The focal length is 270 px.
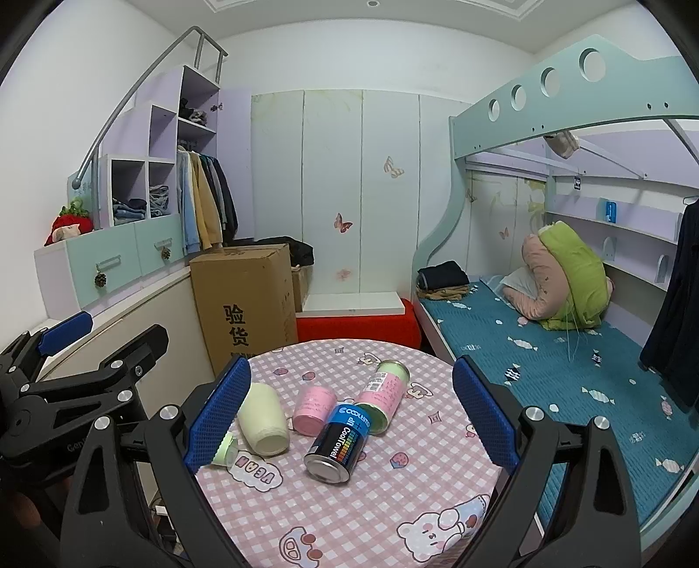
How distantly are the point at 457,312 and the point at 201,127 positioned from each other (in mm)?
1942

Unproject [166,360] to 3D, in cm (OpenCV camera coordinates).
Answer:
(-78.4, 32.6, 93.5)

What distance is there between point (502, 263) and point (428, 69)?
159.8 cm

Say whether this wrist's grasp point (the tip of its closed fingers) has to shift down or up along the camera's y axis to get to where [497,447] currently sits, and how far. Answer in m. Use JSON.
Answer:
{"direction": "down", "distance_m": 0.020}

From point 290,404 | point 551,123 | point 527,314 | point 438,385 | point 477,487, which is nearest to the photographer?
point 477,487

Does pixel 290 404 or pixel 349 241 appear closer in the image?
pixel 290 404

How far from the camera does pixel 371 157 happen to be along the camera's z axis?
65.49 inches

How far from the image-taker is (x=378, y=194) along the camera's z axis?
68.59 inches

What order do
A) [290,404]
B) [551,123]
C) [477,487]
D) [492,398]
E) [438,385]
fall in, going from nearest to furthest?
[492,398] → [477,487] → [290,404] → [438,385] → [551,123]

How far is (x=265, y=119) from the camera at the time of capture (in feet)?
5.09

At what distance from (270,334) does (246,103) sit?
1.53 m

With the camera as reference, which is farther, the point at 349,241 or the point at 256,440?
the point at 349,241

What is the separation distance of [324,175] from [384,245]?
24.95 inches

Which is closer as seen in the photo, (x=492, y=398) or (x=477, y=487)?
(x=492, y=398)

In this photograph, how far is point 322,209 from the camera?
1.77 metres

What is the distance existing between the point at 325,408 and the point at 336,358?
231mm

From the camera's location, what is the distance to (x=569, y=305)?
1096 millimetres

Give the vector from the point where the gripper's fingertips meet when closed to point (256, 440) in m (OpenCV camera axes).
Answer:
(-0.131, 0.182, 0.188)

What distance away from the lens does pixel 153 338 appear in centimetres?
12.0

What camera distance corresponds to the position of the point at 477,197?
1725mm

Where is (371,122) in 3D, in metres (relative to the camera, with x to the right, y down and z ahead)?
(0.155, -1.095, 1.585)

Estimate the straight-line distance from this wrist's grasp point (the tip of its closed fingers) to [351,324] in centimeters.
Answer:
147.2

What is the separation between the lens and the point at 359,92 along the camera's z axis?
4.978 feet

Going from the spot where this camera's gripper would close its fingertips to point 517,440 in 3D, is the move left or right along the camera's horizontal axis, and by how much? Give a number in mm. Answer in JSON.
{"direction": "right", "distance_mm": 53}

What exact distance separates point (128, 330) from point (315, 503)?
0.88 meters

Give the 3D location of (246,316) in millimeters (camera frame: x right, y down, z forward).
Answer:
(-487, 150, 1210)

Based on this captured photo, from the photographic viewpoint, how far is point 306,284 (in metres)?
1.89
